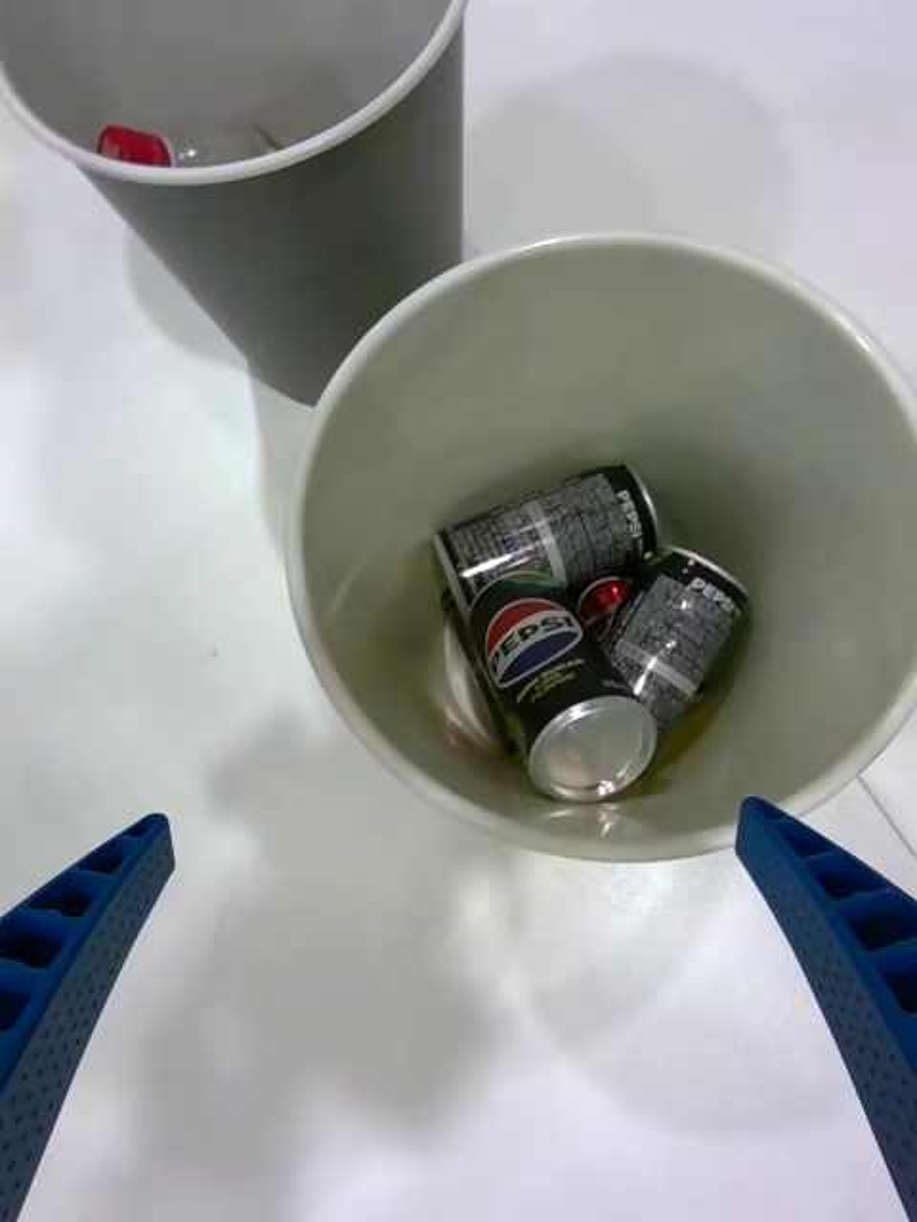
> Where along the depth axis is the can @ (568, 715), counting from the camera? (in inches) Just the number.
10.9
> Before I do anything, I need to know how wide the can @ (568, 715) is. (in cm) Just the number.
4.7
